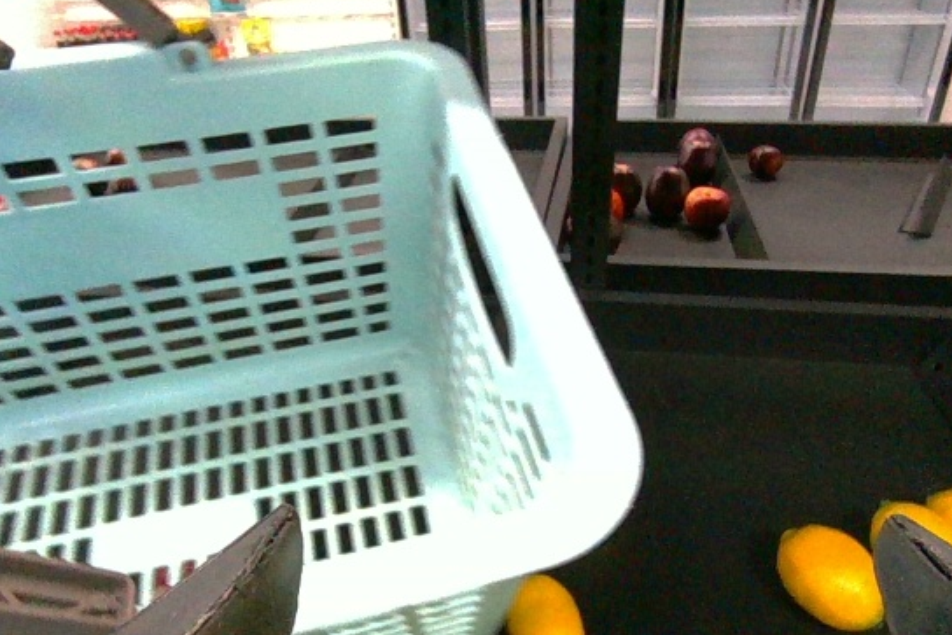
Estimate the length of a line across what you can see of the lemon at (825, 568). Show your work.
Real span ≈ 8.2 cm
Edges: (814, 525), (840, 628)
Apparent span = √((840 − 814)² + (628 − 525)²) = 106 px
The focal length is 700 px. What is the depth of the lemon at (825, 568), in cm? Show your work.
Distance = focal length × real span ÷ apparent span = 700 × 8.2 ÷ 106 = 54.2 cm
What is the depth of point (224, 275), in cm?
39.4
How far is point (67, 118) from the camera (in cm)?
31.4
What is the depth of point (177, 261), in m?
0.373
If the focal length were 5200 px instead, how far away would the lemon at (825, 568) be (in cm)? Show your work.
Distance = focal length × real span ÷ apparent span = 5200 × 8.2 ÷ 106 = 402.3 cm
